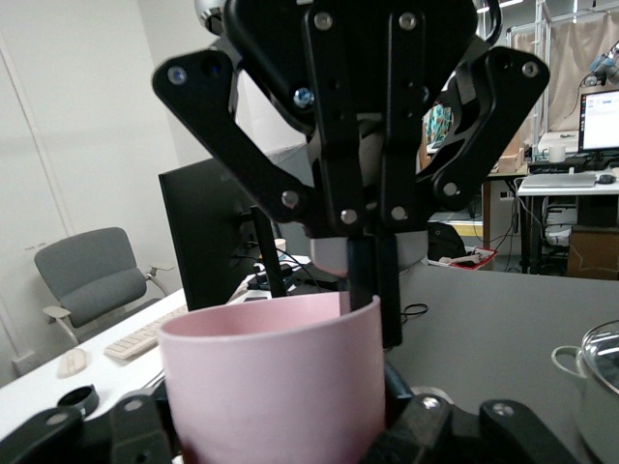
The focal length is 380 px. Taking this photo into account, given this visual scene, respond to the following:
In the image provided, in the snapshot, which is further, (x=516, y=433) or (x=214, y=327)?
(x=214, y=327)

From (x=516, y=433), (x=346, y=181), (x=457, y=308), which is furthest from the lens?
(x=457, y=308)

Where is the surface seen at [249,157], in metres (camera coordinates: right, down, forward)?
(-0.021, -0.026, 0.124)

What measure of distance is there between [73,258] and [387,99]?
7.100 ft

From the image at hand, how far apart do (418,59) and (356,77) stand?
20mm

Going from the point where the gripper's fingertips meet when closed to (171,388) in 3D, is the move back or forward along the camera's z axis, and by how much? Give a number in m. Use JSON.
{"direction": "back", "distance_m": 0.055}

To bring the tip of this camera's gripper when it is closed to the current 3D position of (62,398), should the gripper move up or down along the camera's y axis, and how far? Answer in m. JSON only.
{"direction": "down", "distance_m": 0.285}

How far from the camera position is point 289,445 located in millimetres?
99

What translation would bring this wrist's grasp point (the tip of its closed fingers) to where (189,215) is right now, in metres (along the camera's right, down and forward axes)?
(-0.229, -0.103, 0.560)

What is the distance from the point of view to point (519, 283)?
101.2 cm

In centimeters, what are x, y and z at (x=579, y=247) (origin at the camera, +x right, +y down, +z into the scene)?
(167.0, 7.5, 232.1)

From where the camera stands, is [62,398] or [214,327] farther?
[62,398]

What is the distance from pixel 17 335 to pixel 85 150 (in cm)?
102.5

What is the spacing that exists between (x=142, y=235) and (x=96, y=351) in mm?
1456

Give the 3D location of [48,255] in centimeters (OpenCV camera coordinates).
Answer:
(-127.5, 9.6, 179.5)

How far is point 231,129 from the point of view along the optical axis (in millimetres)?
122

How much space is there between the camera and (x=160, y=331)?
0.11 meters

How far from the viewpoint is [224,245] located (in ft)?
2.84

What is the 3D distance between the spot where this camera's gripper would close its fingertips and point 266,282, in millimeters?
1109

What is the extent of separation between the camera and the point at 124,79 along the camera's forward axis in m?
2.25

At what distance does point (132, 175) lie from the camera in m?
2.31

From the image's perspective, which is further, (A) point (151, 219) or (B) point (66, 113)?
(A) point (151, 219)

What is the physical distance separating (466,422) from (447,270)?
111.8 cm

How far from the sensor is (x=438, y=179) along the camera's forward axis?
0.447 ft

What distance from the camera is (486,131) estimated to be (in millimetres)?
135

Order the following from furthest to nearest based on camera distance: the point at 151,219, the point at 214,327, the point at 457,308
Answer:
the point at 151,219
the point at 457,308
the point at 214,327

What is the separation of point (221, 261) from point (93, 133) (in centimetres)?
175.5
